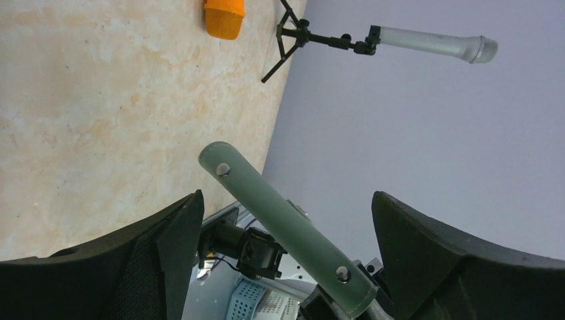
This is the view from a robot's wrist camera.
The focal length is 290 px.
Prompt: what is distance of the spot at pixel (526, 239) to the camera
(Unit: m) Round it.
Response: 0.71

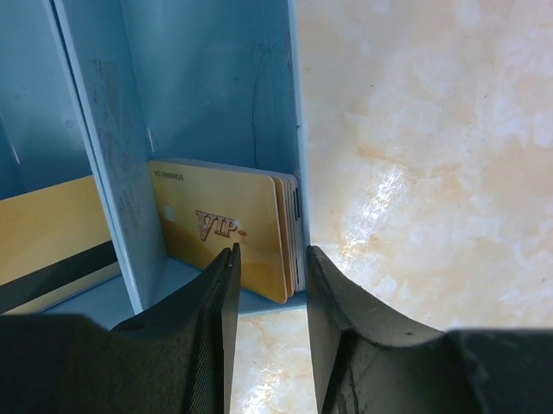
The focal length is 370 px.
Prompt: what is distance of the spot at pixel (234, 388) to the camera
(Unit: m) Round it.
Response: 0.27

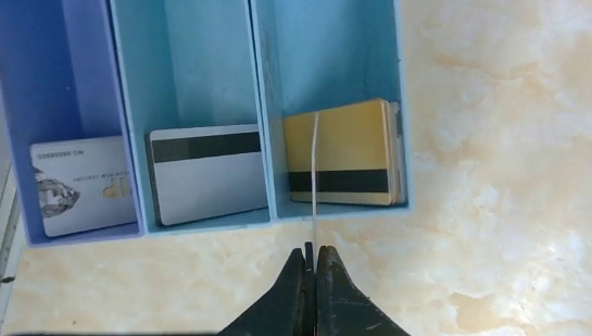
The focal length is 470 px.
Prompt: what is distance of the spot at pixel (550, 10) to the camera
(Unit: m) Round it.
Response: 0.29

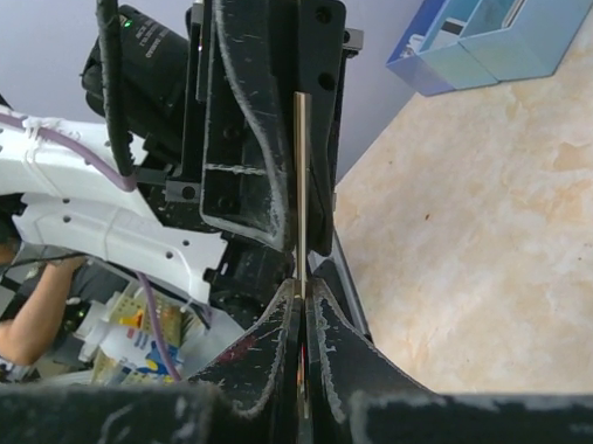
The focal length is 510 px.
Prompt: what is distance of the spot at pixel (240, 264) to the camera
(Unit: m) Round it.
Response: 0.49

